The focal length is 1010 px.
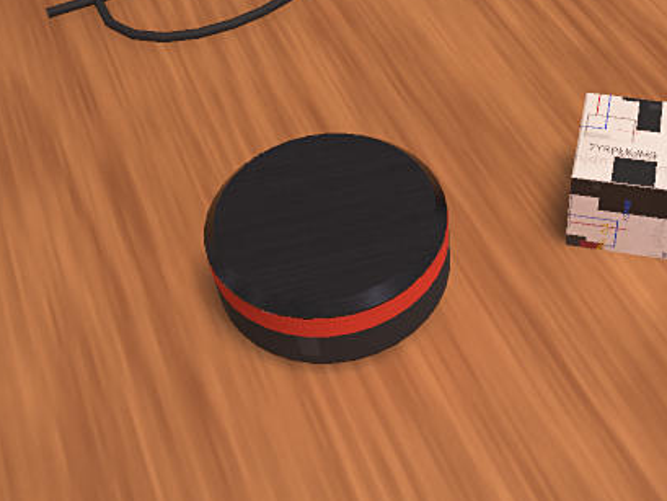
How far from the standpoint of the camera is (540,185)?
1.302 ft

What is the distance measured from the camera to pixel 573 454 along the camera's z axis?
1.058ft

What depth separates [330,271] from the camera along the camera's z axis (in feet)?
1.105

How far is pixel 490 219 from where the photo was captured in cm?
38.9

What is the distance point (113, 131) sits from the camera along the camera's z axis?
444 mm

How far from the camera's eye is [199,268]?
1.280ft
